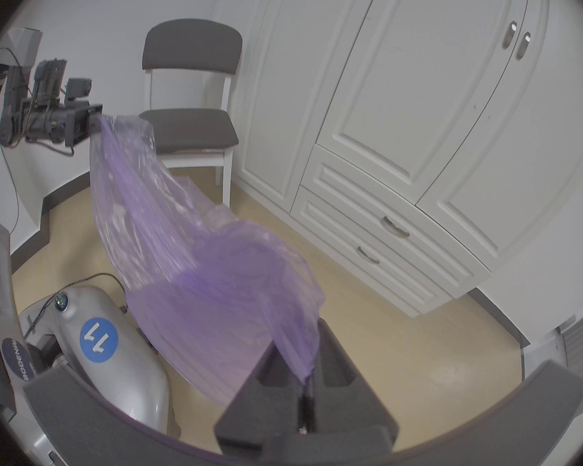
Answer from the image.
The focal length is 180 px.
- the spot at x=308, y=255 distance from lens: 831 millimetres
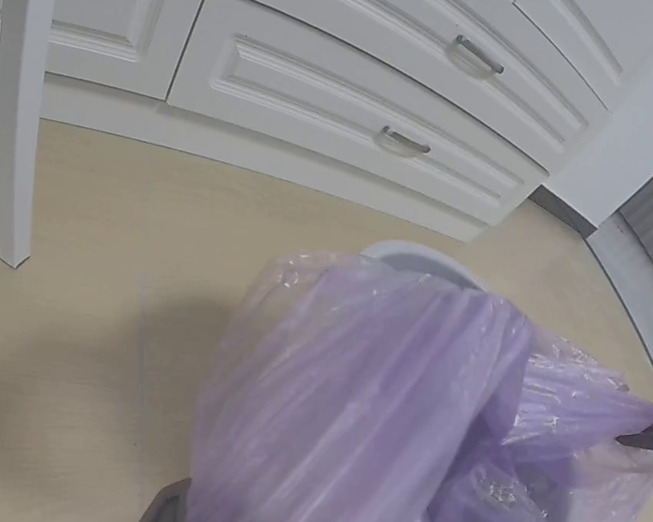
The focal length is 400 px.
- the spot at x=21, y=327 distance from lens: 299 millimetres
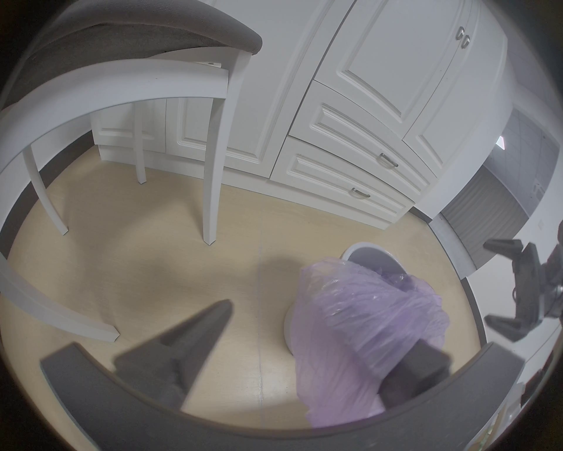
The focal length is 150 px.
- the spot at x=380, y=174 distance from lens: 550 millimetres
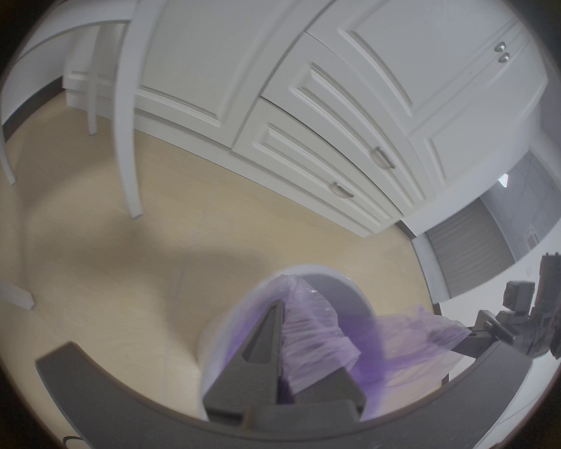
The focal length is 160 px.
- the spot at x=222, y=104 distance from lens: 324 millimetres
